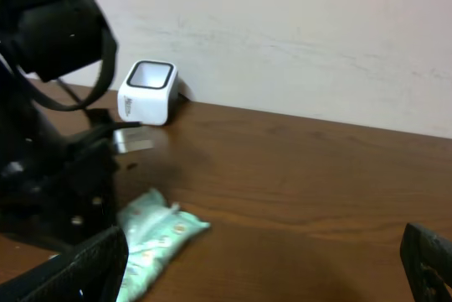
### Relative to the gripper, is the pale green wipes packet at pixel (158, 226) on the left?
yep

### How far does the hand need to go straight ahead to be even with the pale green wipes packet at pixel (158, 226)? Use a full sentence.
Looking down the gripper's axis, the fingertips are behind the pale green wipes packet at pixel (158, 226) by 5.5 inches.

